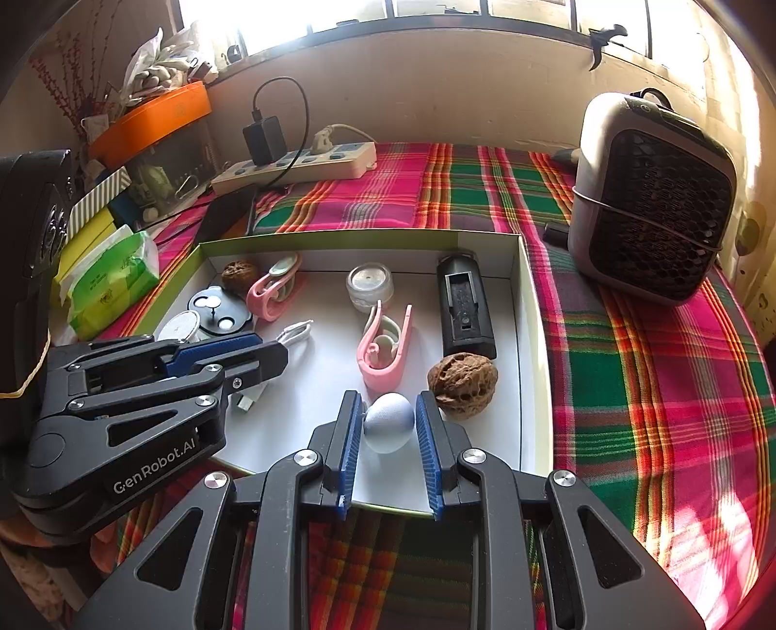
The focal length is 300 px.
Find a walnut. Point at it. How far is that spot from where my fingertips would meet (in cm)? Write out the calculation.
Where the fingertips would meet: pixel (388, 407), depth ≈ 12.9 cm
Walnut: pixel (463, 383), depth ≈ 11.4 cm
Forward = object depth − fingertip depth = 11.4 − 12.9 = -1.5 cm
Right of the fingertips ≈ 3.0 cm
Down from the fingertips ≈ -1.3 cm
Total distance = √(forward² + right² + down²) = √((-1.5)² + 3.0² + (-1.3)²) = 3.6 cm
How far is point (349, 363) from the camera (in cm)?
15.8
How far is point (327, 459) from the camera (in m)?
0.078
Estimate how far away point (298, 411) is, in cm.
14.4
